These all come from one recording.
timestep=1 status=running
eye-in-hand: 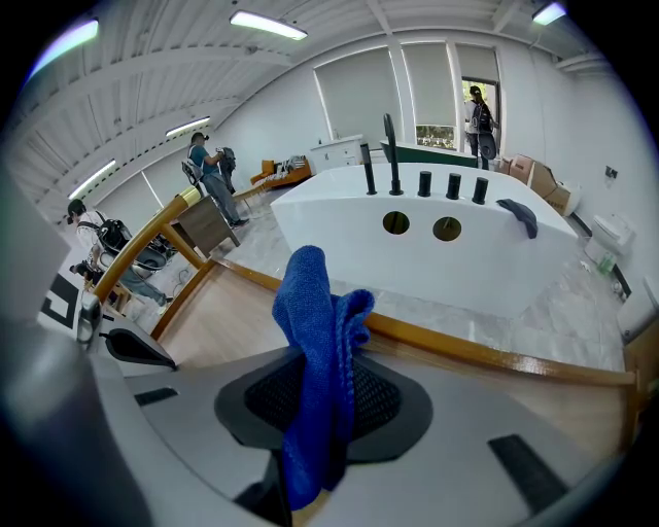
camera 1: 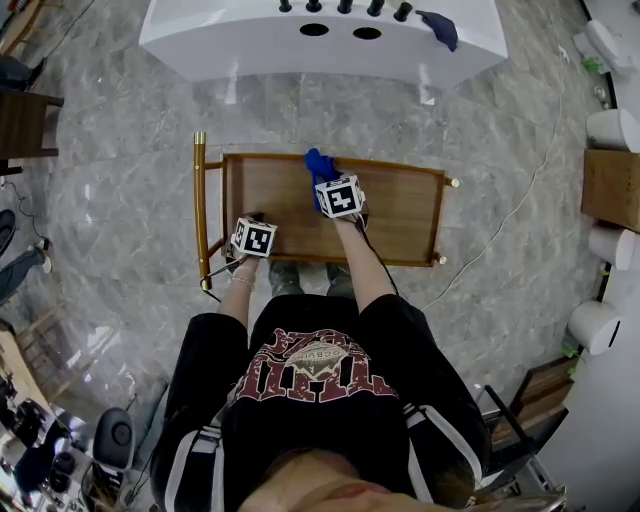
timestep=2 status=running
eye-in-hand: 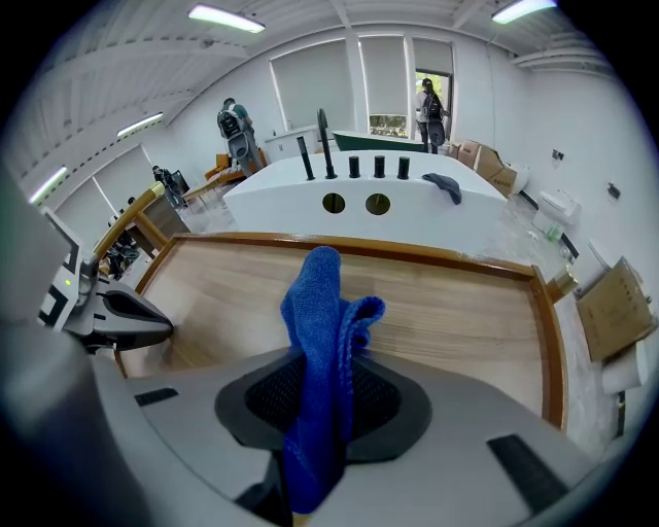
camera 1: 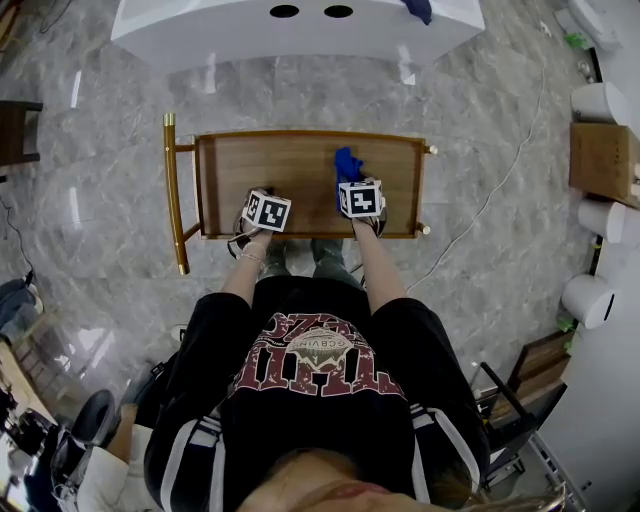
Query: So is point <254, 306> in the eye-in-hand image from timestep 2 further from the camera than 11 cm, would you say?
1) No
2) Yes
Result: 2)
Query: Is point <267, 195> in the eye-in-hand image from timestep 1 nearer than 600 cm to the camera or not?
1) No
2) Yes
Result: 2)
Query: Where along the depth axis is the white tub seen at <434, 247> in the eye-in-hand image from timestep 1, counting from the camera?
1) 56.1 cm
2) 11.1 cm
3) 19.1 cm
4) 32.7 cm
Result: 1)
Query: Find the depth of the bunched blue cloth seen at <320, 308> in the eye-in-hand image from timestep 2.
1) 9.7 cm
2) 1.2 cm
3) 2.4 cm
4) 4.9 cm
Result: 1)
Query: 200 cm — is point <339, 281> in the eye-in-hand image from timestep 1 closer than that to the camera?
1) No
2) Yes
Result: 2)
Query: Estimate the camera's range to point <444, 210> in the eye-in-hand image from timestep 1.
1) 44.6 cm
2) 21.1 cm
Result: 1)
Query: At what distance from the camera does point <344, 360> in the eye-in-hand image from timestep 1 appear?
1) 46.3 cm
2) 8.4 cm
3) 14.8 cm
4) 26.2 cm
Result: 2)
